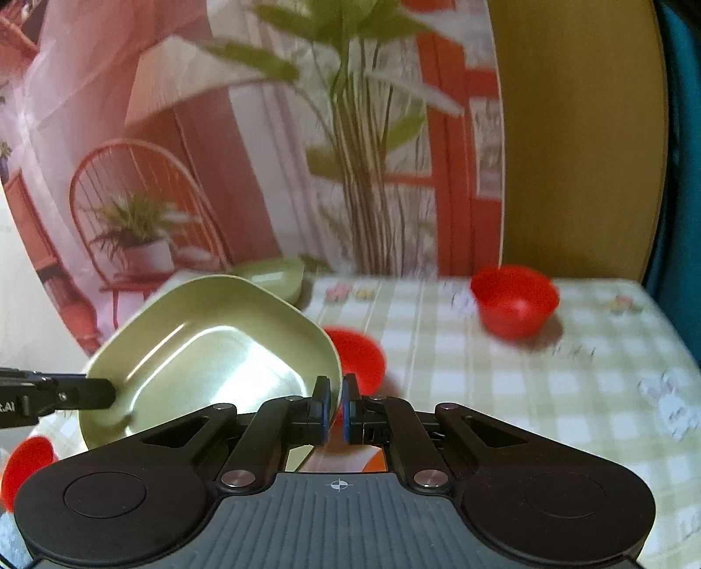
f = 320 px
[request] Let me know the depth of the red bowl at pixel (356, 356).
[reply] ~13.3 in
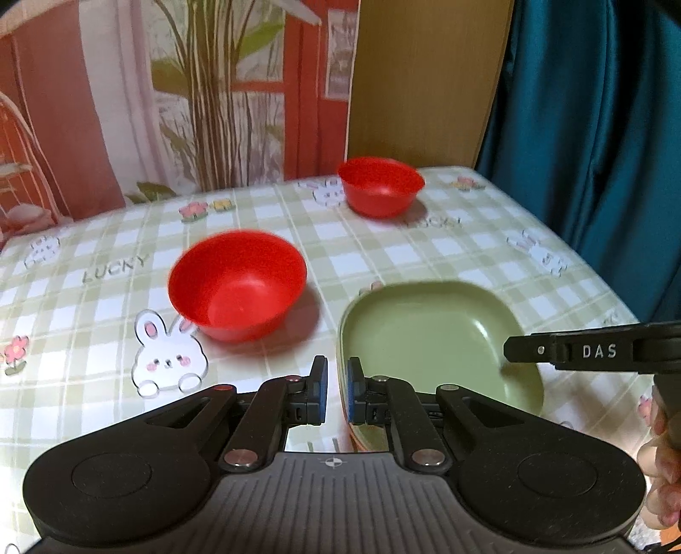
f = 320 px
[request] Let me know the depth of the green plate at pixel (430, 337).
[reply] ~8.1 in
